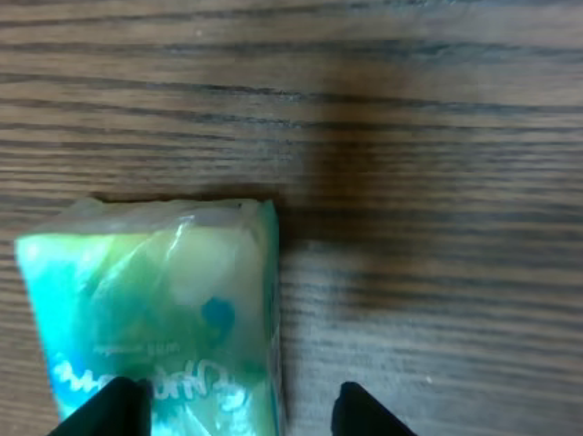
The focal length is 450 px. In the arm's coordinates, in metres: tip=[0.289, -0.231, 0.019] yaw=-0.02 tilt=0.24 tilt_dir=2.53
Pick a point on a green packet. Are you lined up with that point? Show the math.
Green packet: at (149, 273)
Spot straight below the gripper: (231, 403)
Offset right in the picture ≈ -0.016 m
Offset up in the picture ≈ 0.029 m
Picture right, in the arm's axes = (cos(yaw), sin(yaw)) = (cos(-0.02), sin(-0.02)) = (1.000, -0.020)
Picture up, in the arm's axes = (-sin(yaw), cos(yaw)) = (0.020, 1.000)
Move = offset right × picture right + offset up × picture up = -0.016 × (1.000, -0.020) + 0.029 × (0.020, 1.000) = (-0.015, 0.029) m
Goal = tip + move = (0.289, -0.231) + (-0.015, 0.029) = (0.274, -0.202) m
Distance to move = √((-0.015)² + 0.029²) = 0.033 m
Lined up (within 0.02 m)? 0.033 ≥ 0.02, so no
